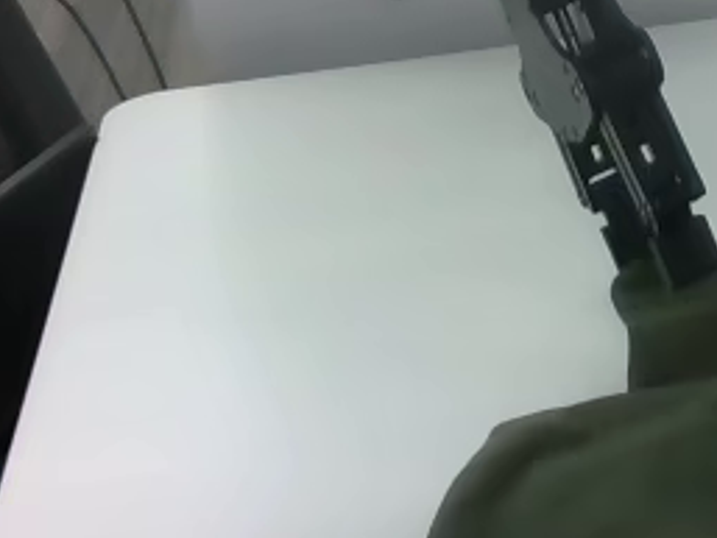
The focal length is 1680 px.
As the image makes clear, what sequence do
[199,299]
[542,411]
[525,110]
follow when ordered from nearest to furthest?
[542,411]
[199,299]
[525,110]

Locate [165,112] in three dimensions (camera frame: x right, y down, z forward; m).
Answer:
(-0.089, -0.073, 0.808)

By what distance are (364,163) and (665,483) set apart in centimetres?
29.5

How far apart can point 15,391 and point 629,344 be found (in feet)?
1.083

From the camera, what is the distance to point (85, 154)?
0.801 meters

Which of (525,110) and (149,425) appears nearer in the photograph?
(149,425)

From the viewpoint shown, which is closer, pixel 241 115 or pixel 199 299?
pixel 199 299

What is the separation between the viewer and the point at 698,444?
47.5cm

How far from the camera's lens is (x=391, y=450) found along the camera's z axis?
0.524 m

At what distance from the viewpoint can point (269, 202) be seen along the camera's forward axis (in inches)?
27.74

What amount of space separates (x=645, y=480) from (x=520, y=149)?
273mm

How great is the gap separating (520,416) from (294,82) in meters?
0.336

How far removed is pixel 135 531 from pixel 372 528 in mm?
72

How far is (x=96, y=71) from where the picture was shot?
2158 millimetres

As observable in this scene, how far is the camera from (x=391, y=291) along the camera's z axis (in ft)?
2.029

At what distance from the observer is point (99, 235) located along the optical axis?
2.288 feet

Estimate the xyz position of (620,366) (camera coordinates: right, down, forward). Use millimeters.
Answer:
(85, 32, 547)

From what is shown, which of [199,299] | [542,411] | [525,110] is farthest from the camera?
[525,110]

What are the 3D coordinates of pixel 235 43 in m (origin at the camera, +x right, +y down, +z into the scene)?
(-0.062, -0.116, 0.876)

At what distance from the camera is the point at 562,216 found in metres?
0.651

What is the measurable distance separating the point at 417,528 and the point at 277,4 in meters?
0.435

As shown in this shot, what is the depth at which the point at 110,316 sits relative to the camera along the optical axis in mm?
634
